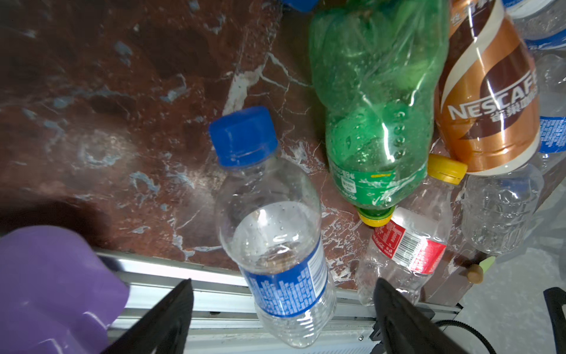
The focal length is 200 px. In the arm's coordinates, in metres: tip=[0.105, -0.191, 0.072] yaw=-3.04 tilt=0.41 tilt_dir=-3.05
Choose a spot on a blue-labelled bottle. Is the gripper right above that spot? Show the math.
Blue-labelled bottle: pixel (276, 245)
Spot straight below the gripper: (271, 272)
Error right in the picture ≈ 0.003 m
Error up in the picture ≈ 0.016 m
Picture right, in the arm's axes = (cos(yaw), sin(yaw)) = (cos(-3.04), sin(-3.04)) = (-0.995, -0.101)
Picture up, in the arm's axes = (-sin(yaw), cos(yaw)) = (0.101, -0.995)
Move = error right * picture right + error up * picture up = 0.003 * (-0.995, -0.101) + 0.016 * (0.101, -0.995) = (-0.001, -0.016) m
Goal = tip + move = (0.105, -0.191) + (-0.001, -0.016) = (0.104, -0.207) m
Distance to move = sqrt((-0.001)^2 + (-0.016)^2) = 0.016 m
Lined up (within 0.02 m)? 0.016 < 0.02, so yes
